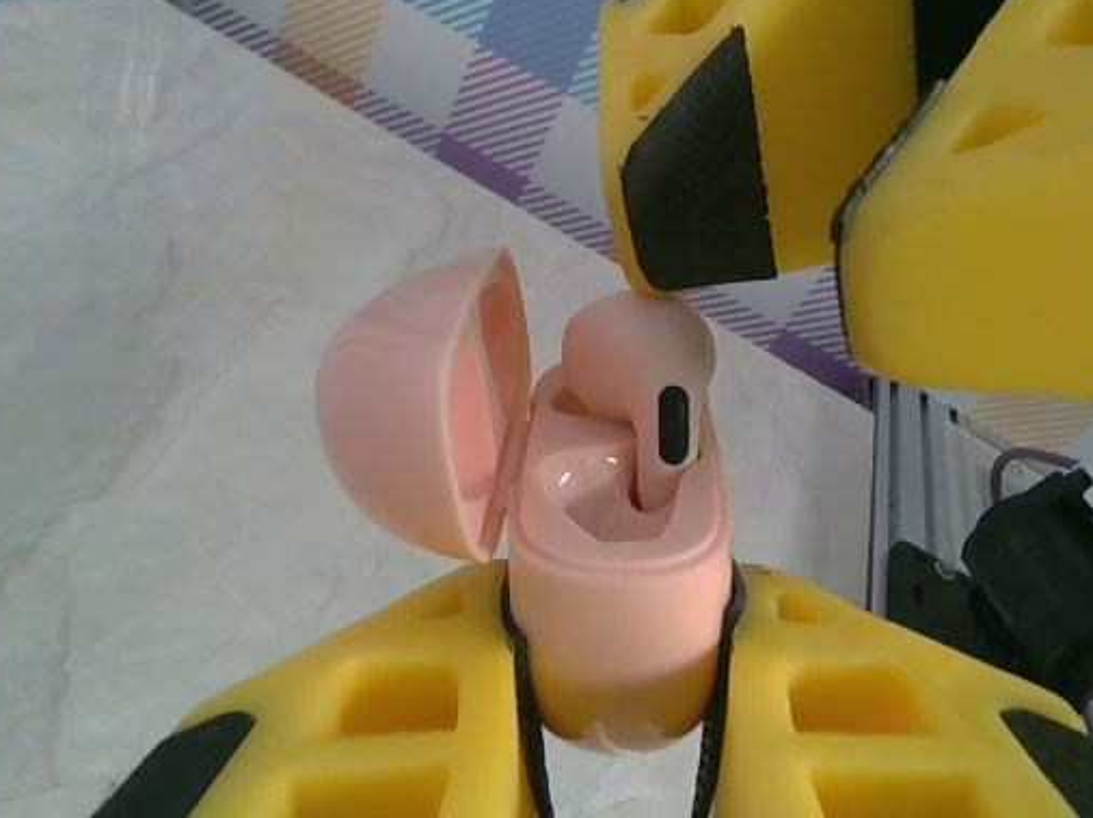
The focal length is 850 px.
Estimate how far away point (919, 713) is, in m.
0.065
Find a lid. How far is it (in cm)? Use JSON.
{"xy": [422, 402], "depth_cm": 8.3}
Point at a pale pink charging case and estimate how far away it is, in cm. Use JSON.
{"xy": [441, 441], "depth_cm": 8.3}
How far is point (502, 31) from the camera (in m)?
0.707
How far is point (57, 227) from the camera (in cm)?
45.5
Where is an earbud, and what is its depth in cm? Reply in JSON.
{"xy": [638, 352], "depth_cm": 8.6}
